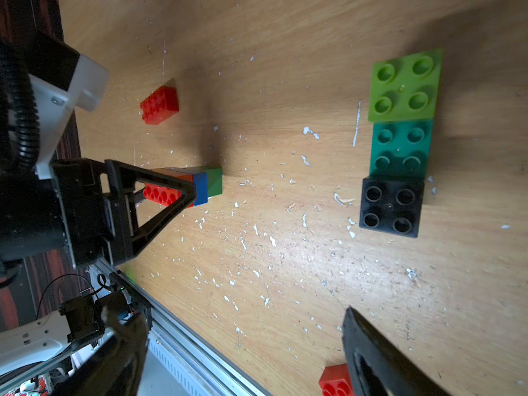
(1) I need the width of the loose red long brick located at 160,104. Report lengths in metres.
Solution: 0.040 m.
